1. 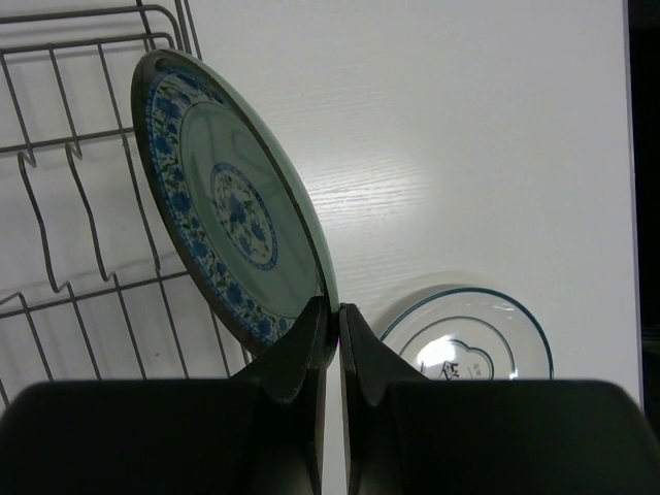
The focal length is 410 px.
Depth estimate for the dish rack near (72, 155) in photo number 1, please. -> Approximately 29.5 centimetres.
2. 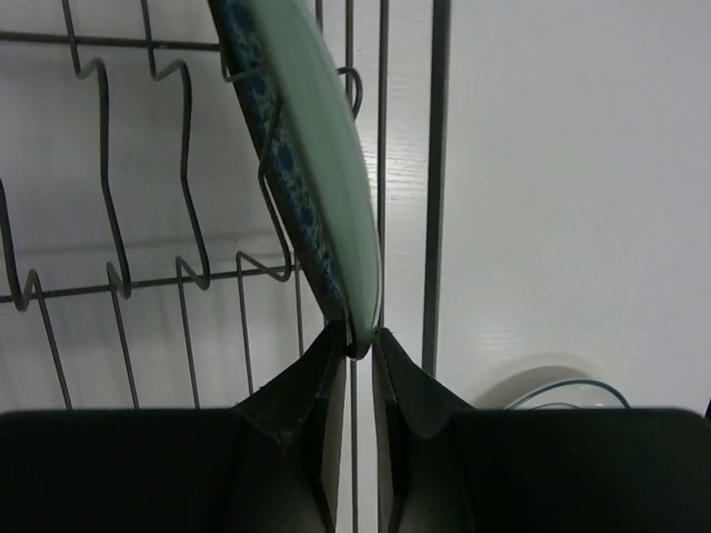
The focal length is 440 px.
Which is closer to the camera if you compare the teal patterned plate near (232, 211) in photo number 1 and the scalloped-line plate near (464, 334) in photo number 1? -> The teal patterned plate.
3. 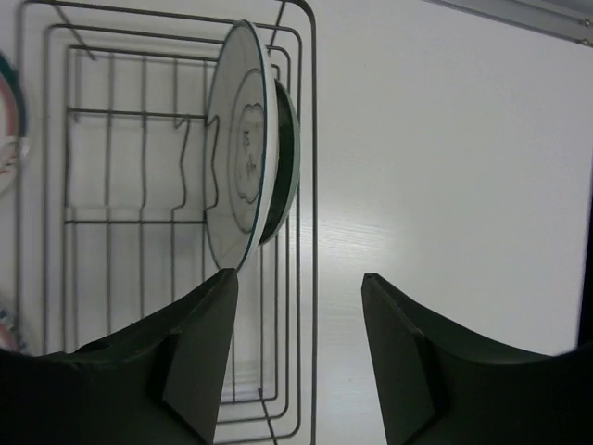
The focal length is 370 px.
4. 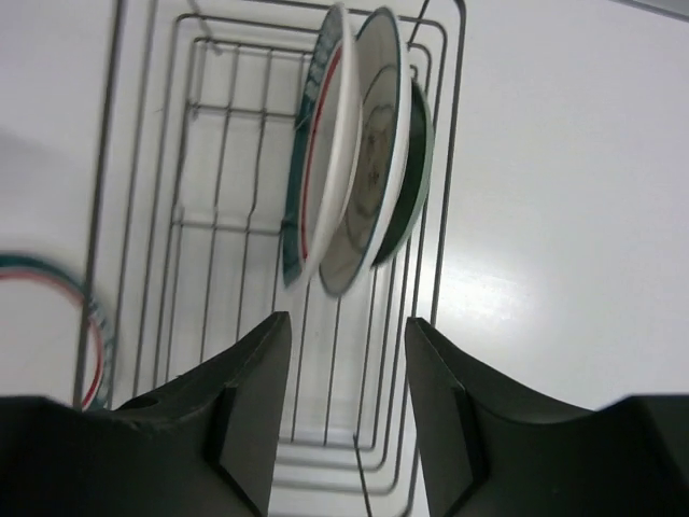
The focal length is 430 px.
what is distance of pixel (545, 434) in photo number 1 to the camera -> Approximately 3.1 centimetres.
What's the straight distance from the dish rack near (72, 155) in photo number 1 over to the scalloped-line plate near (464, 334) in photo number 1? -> Approximately 36.1 centimetres.
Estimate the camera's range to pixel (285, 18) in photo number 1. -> Approximately 32.1 centimetres.
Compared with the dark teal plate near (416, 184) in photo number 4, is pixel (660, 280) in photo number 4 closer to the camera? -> No.
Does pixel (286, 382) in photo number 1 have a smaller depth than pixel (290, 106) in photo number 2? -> Yes.
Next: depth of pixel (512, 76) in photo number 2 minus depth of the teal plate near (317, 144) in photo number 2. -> Approximately 15.9 centimetres.
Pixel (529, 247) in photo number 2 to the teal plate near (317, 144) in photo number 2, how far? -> Approximately 24.2 centimetres.
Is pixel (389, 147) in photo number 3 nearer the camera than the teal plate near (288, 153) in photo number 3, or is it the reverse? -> The teal plate near (288, 153) in photo number 3.
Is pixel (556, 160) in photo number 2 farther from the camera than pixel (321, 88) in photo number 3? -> No.
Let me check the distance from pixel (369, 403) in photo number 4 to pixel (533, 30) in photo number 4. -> Approximately 40.4 centimetres.
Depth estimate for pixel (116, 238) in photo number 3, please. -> Approximately 37.4 centimetres.
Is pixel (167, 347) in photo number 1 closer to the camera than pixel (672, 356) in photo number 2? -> Yes.
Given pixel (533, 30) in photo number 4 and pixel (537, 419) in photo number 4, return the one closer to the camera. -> Pixel (537, 419) in photo number 4.
